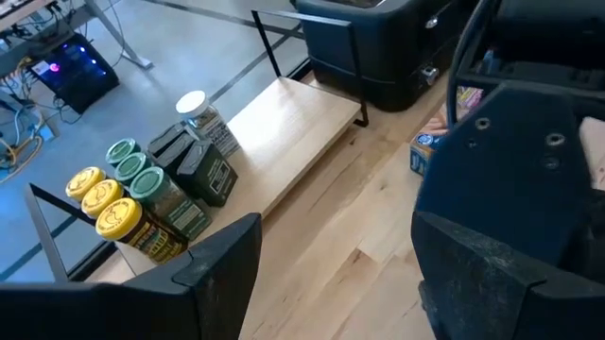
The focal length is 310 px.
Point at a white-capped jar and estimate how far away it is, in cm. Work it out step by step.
Position in the image: (198, 113)
Endpoints: (185, 94), (228, 155)
Size in pixels = √((228 − 185)² + (155 − 94)²) = 75 px
Real size ≈ 11.1 cm
Distance = focal length × real size ÷ size in pixels = 310 × 11.1 ÷ 75 = 45.9 cm
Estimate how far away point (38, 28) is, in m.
2.849
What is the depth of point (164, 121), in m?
2.484
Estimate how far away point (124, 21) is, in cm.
426.5
